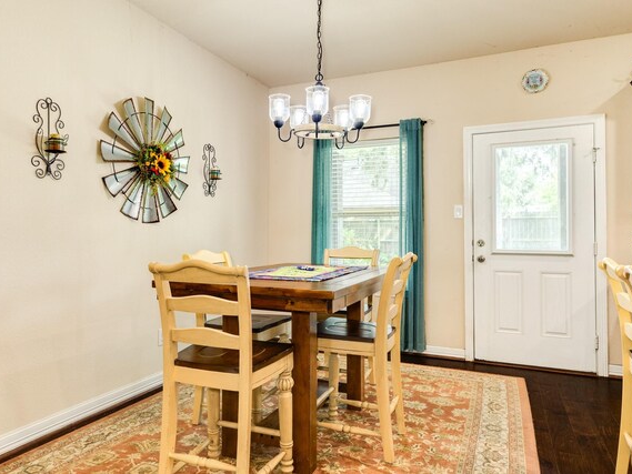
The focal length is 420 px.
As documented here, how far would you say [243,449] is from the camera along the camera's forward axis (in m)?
1.63

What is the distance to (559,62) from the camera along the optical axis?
3424mm

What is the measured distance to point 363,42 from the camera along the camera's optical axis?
3.45m

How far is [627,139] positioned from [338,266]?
2499 millimetres

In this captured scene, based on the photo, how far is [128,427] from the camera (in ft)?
7.94

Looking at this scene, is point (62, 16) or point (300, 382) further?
point (62, 16)

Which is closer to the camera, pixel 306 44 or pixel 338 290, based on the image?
pixel 338 290

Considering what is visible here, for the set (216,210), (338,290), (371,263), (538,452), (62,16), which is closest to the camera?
(338,290)

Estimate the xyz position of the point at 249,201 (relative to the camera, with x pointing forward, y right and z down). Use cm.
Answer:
(423, -66, -35)

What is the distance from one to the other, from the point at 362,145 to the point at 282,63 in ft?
3.48

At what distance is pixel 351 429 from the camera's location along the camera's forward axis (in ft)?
6.72

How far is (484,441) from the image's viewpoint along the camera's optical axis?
2.20m

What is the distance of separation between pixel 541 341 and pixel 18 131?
3.89 metres

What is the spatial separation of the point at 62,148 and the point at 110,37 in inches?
35.1

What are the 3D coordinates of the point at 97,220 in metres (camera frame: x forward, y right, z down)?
(2.67, -1.36, -0.10)

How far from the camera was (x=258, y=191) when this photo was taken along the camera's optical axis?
438 centimetres

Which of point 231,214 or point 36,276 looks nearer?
point 36,276

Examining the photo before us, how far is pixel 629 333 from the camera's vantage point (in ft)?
5.52

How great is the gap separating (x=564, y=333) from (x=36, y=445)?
3.67m

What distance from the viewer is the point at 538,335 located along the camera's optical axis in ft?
11.4

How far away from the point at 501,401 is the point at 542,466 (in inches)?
31.1

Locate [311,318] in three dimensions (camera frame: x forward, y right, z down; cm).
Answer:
(192, -2, 37)

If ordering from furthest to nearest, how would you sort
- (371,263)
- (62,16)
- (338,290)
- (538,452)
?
(371,263)
(62,16)
(538,452)
(338,290)
